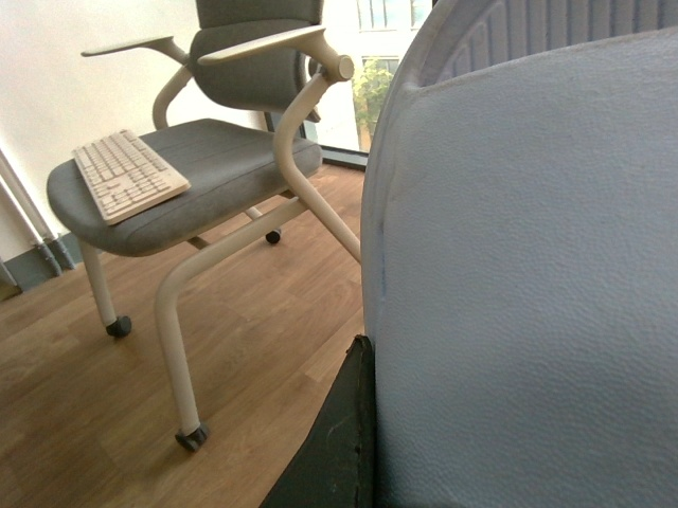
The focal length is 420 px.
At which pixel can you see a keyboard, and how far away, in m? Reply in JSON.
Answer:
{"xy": [128, 175], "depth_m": 0.677}

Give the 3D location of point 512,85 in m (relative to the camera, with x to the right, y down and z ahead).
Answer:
(0.030, -0.030, 0.072)

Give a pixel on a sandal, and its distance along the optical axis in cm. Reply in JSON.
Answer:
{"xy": [530, 275], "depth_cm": 6.3}

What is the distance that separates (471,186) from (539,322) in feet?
0.080

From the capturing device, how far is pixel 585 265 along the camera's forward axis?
0.060 m

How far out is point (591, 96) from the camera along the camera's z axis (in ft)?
0.214

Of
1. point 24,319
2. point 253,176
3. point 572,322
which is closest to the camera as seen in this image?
point 572,322

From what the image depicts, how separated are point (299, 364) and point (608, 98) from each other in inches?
33.20

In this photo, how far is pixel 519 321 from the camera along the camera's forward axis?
6.3 cm

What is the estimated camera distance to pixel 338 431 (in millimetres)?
64

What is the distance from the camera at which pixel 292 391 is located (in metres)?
0.809

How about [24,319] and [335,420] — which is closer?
[335,420]

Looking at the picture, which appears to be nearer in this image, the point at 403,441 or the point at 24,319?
the point at 403,441

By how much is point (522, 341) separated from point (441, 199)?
1.06 inches

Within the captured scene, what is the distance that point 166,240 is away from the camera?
605 mm

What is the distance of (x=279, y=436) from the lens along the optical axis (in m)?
0.732

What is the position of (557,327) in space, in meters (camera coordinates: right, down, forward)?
(0.032, 0.010, 0.061)

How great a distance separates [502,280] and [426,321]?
0.57 inches

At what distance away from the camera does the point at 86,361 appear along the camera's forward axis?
0.948m
